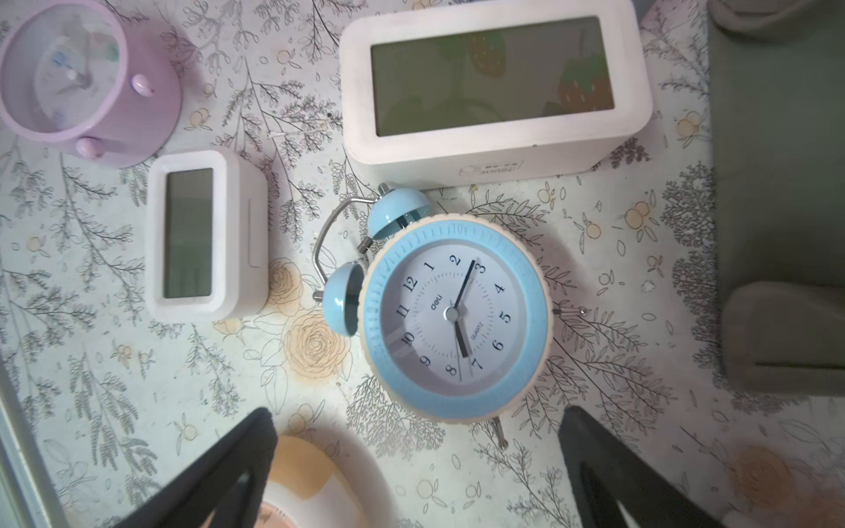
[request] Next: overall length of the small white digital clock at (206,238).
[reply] 85mm
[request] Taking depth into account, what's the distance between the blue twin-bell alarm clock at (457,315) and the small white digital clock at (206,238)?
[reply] 136mm
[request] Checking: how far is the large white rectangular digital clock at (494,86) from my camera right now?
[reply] 138mm
